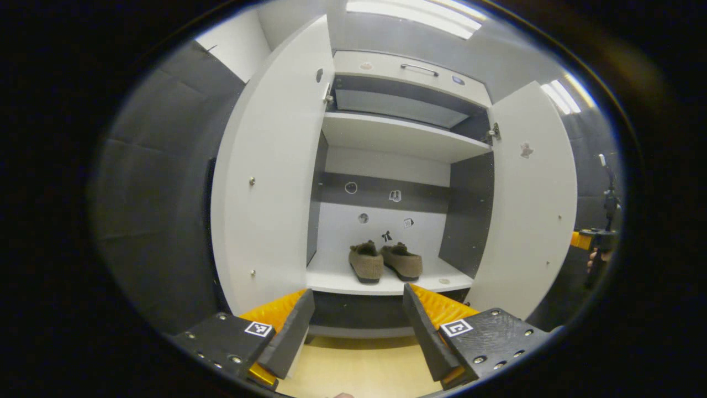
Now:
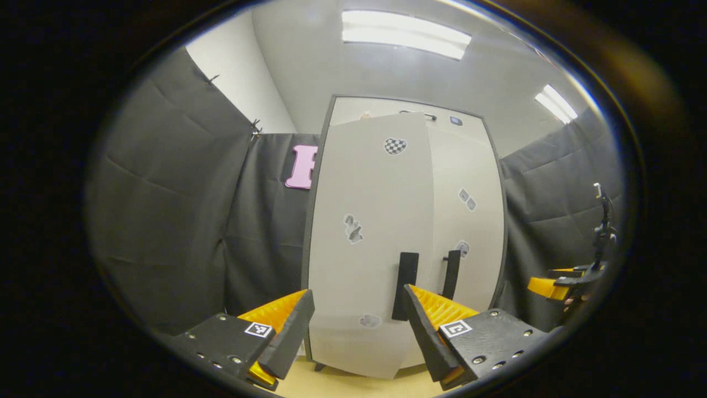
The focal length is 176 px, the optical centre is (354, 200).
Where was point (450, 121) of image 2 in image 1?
[453, 80]
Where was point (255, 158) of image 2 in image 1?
hidden
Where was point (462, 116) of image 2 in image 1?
[464, 78]
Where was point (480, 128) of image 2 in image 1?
[482, 91]
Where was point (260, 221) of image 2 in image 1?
hidden
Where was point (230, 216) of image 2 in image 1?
hidden
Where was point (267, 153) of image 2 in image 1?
hidden
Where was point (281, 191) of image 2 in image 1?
hidden
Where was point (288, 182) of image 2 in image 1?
hidden
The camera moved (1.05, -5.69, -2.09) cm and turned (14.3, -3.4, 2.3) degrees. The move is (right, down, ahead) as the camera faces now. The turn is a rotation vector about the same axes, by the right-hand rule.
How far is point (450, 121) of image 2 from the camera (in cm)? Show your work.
In image 1: (453, 80)
Lens distortion: too large to triangulate
Depth by eye ≈ 52.8 cm
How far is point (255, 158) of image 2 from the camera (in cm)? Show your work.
In image 1: hidden, so can't triangulate
Depth by eye ≈ 130.8 cm
